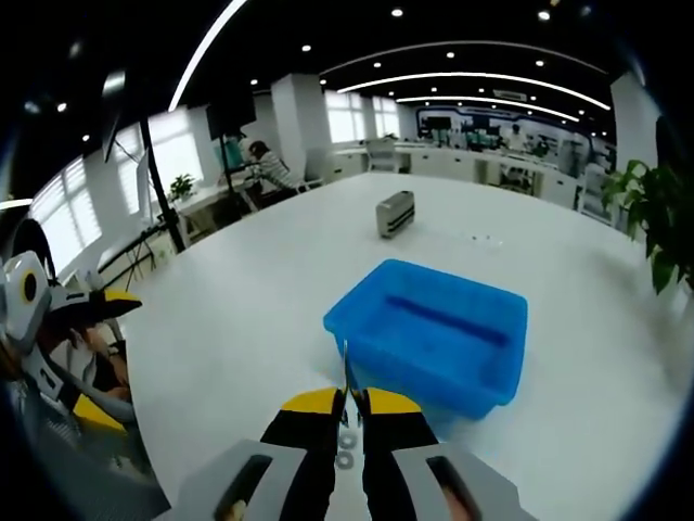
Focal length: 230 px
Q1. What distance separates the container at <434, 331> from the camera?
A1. 23.2 cm

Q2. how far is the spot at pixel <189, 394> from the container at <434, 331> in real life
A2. 28.5 cm

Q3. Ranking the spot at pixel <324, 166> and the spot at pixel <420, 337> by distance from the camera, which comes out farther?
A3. The spot at pixel <324, 166>

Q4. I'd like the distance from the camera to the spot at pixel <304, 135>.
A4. 342.4 cm

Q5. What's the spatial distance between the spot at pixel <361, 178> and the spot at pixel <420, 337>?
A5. 90.2 cm

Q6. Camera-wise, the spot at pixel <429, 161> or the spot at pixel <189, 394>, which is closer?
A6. The spot at pixel <189, 394>

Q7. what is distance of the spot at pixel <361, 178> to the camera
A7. 97.1 cm

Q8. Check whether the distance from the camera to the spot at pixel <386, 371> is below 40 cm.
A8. Yes

